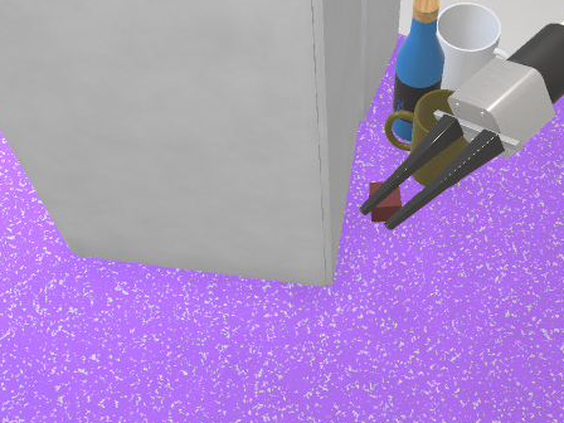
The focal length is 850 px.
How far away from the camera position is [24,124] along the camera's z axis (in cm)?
85.2

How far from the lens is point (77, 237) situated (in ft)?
3.443

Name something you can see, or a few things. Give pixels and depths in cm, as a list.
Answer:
- mug (467,34): 118.2 cm
- bottle (417,62): 102.3 cm

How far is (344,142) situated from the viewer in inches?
38.35

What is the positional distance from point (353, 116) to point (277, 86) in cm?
34.1

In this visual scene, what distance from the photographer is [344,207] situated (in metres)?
1.088

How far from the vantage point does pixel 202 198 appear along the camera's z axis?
36.03 inches

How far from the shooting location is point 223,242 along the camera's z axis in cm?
99.4

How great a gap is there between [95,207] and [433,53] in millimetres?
435

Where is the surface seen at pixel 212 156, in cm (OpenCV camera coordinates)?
(-6.8, -5.4, 84.2)

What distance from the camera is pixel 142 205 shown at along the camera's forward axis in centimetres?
95.3

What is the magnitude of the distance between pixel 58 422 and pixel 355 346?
0.348 meters

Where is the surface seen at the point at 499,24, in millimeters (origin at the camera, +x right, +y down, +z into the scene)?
(286, -247, 1111)

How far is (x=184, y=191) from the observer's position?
910 millimetres

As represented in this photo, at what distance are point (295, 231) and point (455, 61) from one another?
1.153 ft
